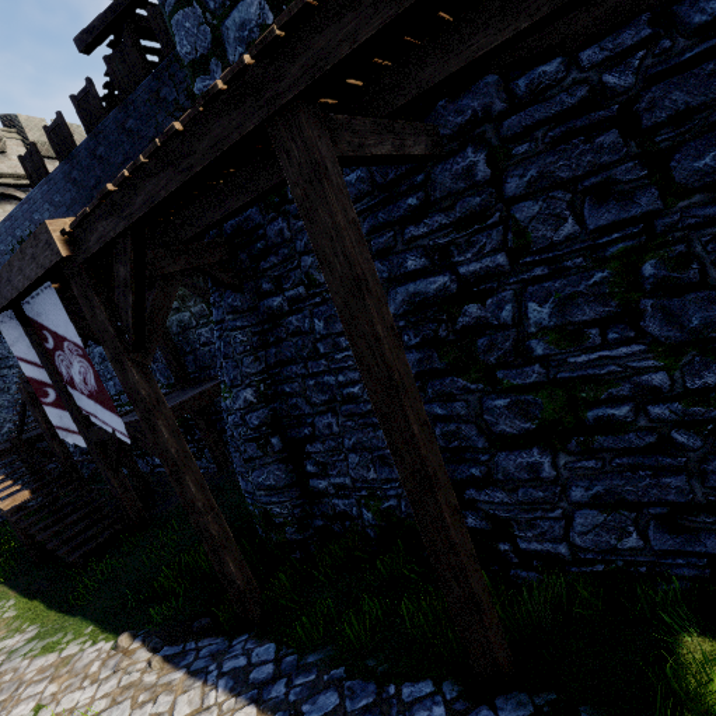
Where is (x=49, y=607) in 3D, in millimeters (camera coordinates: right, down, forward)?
(-6586, 5383, 9884)

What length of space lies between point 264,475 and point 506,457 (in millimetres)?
4294

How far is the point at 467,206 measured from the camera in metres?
5.07

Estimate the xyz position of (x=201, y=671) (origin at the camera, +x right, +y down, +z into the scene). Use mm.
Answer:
(-2069, 4191, 5970)

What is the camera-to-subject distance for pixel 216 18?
22.3 feet

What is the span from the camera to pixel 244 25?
6553 millimetres

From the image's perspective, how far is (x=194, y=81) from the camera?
24.8 feet

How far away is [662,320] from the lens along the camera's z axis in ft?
13.7

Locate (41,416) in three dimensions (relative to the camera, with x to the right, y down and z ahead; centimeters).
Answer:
(-890, 170, 1321)

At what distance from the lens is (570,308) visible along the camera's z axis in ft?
15.2

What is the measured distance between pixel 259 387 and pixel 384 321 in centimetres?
453

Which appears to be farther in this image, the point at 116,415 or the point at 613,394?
the point at 116,415

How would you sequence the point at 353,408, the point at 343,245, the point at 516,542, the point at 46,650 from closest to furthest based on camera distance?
the point at 343,245 → the point at 516,542 → the point at 353,408 → the point at 46,650

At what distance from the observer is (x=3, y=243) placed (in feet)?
54.2

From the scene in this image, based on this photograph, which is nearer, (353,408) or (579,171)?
(579,171)

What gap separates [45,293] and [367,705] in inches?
288

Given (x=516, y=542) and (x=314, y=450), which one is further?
(x=314, y=450)

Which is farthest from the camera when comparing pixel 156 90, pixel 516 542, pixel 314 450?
pixel 156 90

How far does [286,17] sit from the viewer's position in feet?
9.46

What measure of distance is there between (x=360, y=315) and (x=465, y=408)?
2570 mm

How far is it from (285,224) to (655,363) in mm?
5212

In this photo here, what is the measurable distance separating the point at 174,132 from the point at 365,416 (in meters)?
4.24

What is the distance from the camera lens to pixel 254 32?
650 centimetres
